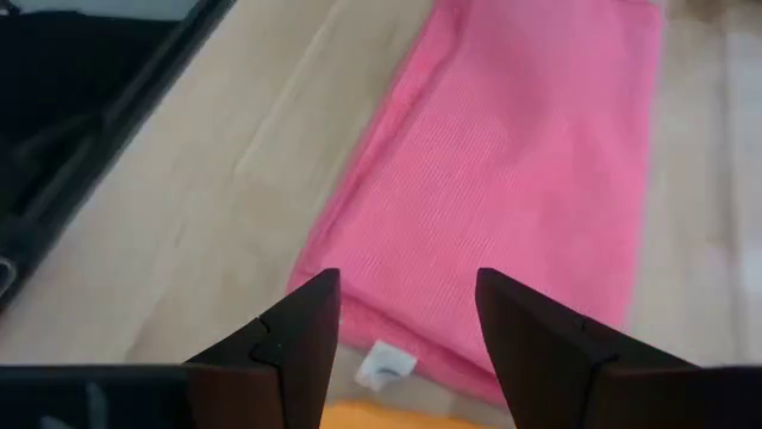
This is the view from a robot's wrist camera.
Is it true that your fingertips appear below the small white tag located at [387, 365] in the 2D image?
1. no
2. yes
1. no
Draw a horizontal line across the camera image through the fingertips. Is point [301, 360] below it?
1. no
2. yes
2. yes
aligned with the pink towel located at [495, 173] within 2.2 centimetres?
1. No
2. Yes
1. No
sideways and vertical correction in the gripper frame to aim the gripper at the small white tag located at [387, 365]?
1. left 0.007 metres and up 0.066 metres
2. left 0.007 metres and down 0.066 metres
2. left 0.007 metres and down 0.066 metres
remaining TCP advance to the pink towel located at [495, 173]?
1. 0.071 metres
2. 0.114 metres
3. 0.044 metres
2. 0.114 metres
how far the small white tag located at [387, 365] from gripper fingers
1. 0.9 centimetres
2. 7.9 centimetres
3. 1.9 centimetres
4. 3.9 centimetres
2. 7.9 centimetres
